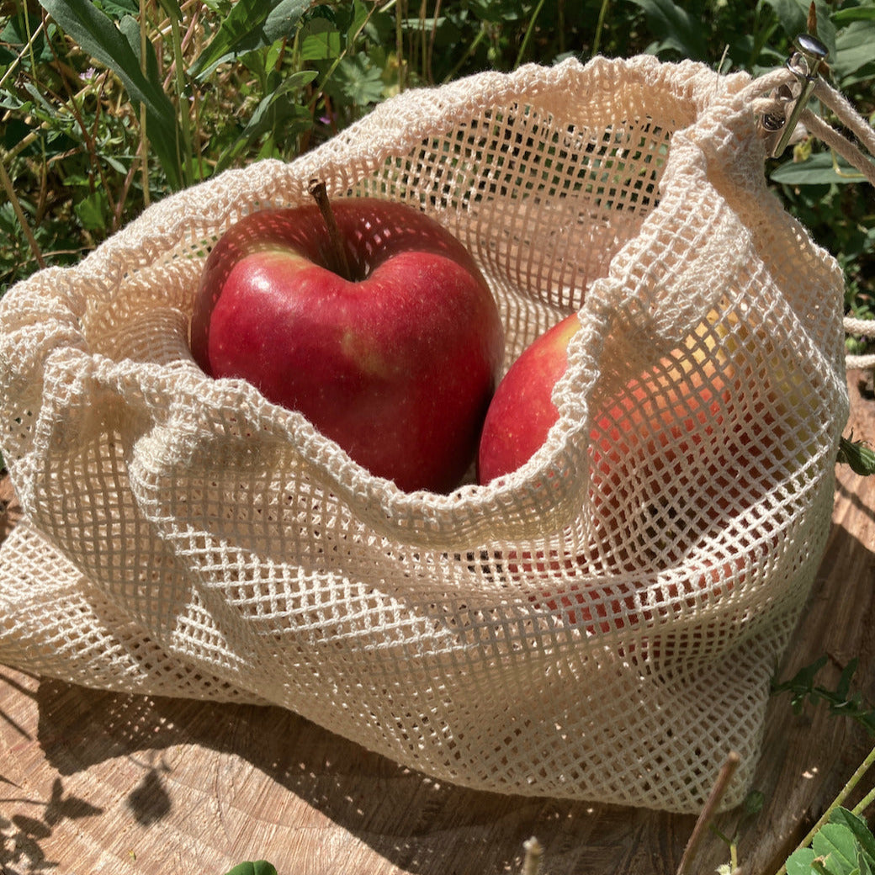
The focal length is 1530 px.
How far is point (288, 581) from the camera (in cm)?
35.8
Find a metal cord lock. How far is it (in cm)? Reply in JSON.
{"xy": [807, 86], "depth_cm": 36.5}
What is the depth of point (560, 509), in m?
0.340
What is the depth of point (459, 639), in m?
0.351
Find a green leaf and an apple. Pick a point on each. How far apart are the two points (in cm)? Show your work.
Green leaf: pixel (273, 116), depth ~ 47.9 cm
Apple: pixel (638, 471), depth ~ 36.8 cm
Offset in the image plane ~ 14.7 cm
Depth offset = 47.9 - 36.8 = 11.1 cm
Distance = sqrt(offset in the image plane**2 + depth offset**2) = sqrt(14.7**2 + 11.1**2) = 18.4 cm
